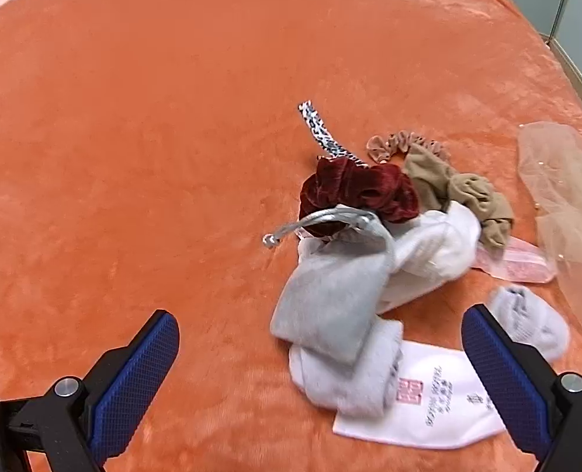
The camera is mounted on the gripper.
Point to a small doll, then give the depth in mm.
I can't tell, because I don't see any small doll.

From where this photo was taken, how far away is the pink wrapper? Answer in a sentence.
The estimated depth of the pink wrapper from the camera is 245 millimeters.

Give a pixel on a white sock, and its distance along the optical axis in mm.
column 433, row 259, 180 millimeters

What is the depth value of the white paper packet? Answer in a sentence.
Looking through the camera, the white paper packet is about 187 millimeters away.

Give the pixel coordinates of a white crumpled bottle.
I don't see any white crumpled bottle in this image.

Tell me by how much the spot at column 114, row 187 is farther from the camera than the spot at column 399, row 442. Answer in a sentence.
Relative to the camera, the spot at column 114, row 187 is deeper than the spot at column 399, row 442 by 107 millimeters.

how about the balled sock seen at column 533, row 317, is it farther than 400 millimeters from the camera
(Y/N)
N.

